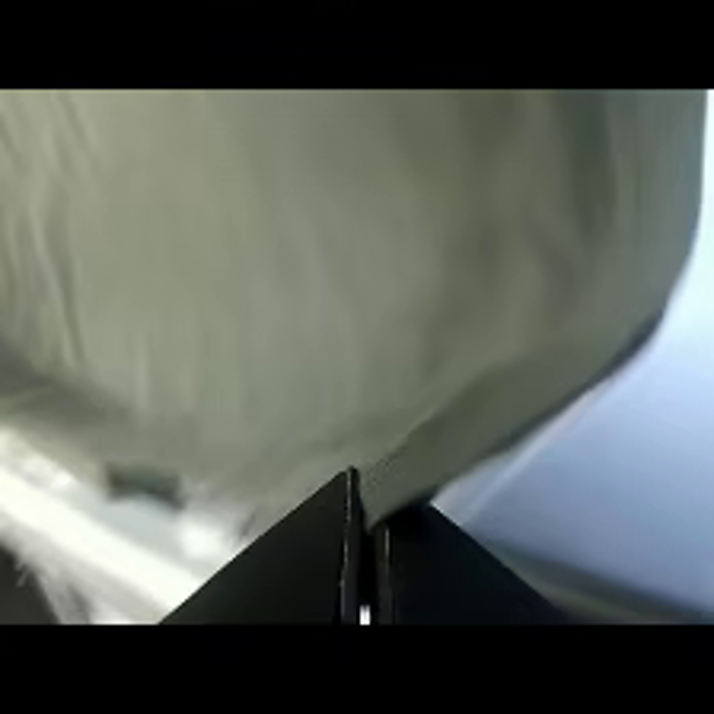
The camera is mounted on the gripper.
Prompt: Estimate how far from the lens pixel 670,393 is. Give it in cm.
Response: around 17.2 centimeters

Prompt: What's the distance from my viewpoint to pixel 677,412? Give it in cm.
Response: around 17.5 centimeters

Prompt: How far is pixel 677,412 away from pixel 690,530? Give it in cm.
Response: around 3.7 centimeters

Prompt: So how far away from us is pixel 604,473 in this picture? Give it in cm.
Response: around 19.1 centimeters

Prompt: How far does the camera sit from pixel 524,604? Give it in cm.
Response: around 10.6 centimeters

